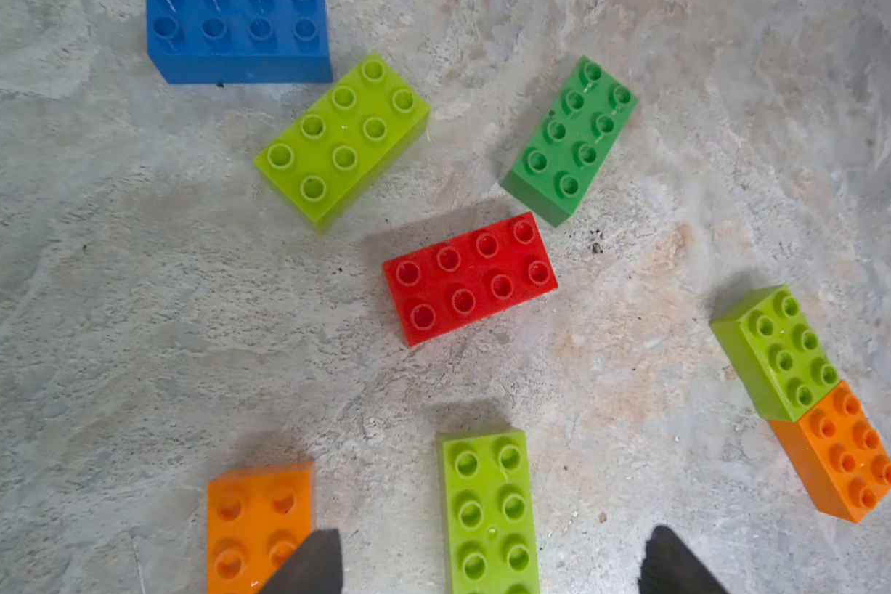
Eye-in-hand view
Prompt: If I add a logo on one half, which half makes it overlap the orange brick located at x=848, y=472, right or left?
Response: right

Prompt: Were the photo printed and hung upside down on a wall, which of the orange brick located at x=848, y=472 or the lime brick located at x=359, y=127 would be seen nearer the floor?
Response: the lime brick

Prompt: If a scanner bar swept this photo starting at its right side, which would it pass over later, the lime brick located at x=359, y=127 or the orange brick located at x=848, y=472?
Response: the lime brick

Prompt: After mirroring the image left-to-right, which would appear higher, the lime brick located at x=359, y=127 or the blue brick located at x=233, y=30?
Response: the blue brick

